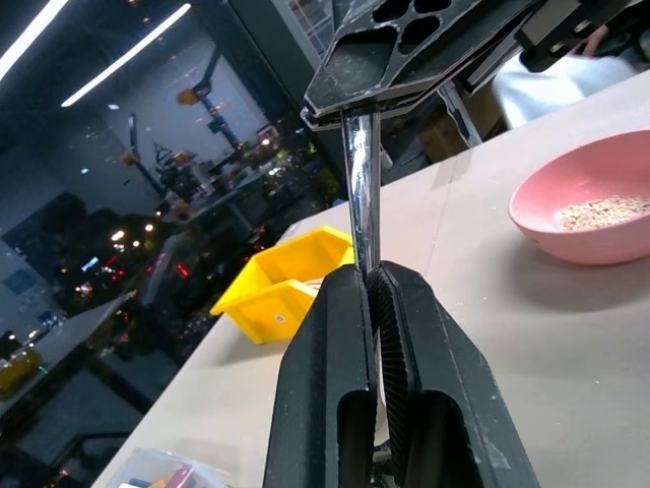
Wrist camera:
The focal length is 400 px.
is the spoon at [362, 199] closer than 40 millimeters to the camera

No.

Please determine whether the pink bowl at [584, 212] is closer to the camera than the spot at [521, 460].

No.

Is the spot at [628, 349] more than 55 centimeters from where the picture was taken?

No.

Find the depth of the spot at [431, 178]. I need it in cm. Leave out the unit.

60.0

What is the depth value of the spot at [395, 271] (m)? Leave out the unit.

0.088

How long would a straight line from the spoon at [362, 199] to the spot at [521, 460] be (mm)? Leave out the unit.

62

